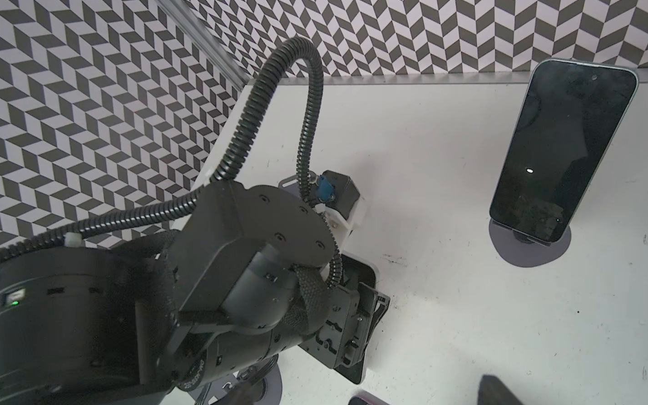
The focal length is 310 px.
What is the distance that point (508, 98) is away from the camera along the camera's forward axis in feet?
1.402

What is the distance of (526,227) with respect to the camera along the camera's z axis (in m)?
0.286

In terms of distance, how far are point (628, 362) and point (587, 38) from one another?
0.368 meters

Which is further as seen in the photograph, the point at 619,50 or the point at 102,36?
the point at 102,36

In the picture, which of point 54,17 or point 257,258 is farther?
point 54,17

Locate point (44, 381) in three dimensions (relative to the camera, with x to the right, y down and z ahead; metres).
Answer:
(-0.111, 0.067, 0.129)

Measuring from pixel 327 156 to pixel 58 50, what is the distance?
48.7 centimetres

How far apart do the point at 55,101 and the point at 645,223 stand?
877 millimetres

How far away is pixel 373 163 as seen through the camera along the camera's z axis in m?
0.497

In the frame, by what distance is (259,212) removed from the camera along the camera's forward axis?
158 millimetres

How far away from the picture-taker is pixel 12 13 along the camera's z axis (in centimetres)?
54.6

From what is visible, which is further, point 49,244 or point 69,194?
point 69,194

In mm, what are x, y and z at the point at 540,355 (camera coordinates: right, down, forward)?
(227, 150, 284)

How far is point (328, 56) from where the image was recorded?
62.1 cm

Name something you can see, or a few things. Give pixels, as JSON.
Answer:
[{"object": "grey phone stand", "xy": [529, 248]}]

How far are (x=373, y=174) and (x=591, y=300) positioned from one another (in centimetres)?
31.5

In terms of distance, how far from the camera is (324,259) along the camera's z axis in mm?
163

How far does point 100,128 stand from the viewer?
2.126 ft
